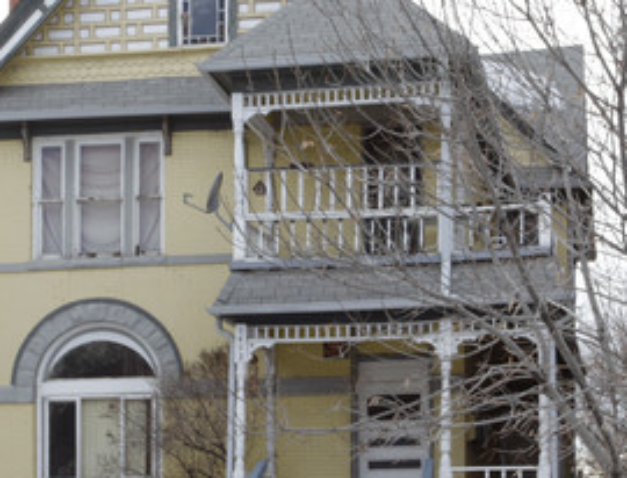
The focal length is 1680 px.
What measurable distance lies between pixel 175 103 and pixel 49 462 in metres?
5.29

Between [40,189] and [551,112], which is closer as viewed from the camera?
[551,112]

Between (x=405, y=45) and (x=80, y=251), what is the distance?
10.6m

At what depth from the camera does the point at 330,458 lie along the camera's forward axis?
22.6 m

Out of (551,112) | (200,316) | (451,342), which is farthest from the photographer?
(200,316)

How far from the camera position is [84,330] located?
2353 cm

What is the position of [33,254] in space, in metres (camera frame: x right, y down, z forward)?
(-3.96, 0.21, 23.78)

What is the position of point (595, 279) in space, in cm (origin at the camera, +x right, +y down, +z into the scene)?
(219, 32, 1308)

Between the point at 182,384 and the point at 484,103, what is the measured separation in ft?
35.9

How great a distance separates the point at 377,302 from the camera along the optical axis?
19271 millimetres

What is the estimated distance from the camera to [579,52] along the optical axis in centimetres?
1264

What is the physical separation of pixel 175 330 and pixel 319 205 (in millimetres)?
3769

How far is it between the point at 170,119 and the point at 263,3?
6.90 ft

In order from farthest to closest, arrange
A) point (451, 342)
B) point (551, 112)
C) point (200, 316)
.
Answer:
point (200, 316)
point (451, 342)
point (551, 112)

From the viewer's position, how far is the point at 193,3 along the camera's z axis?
78.8 ft

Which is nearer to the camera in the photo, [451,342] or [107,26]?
[451,342]

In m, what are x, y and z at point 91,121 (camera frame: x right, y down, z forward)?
(-3.12, -1.65, 23.62)

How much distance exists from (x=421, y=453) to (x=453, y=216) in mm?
10865

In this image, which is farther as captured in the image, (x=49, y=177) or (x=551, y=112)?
(x=49, y=177)

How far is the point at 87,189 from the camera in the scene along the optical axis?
78.2 ft

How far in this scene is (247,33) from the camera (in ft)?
71.0

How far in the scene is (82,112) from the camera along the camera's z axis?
921 inches

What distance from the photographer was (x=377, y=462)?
22.8 meters
